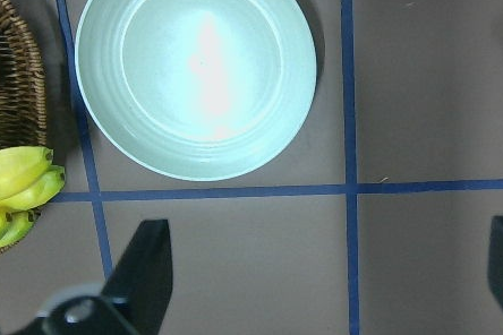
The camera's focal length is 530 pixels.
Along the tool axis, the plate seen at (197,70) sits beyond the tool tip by 29.4 cm.
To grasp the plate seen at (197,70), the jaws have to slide left.
